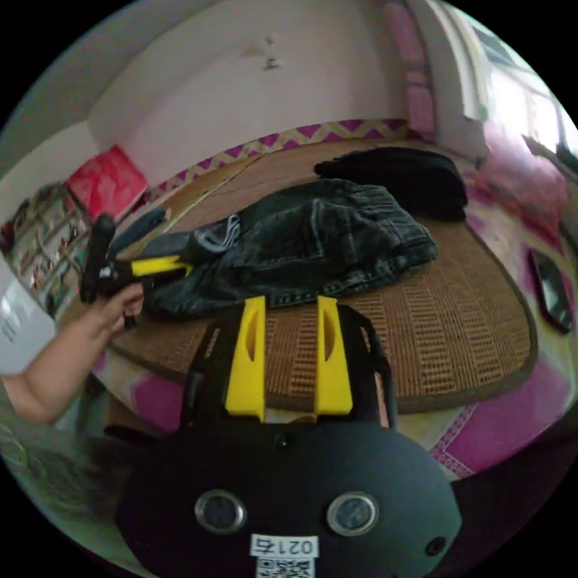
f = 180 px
Along the viewing axis, the surface at (245, 180) lies beyond the surface at (356, 182) by 48.6 centimetres.
Of the surface at (178, 163) and the surface at (260, 247), the more remote from the camera is the surface at (178, 163).
Along the camera's viewing axis, the surface at (386, 167) is 30.4 centimetres out.
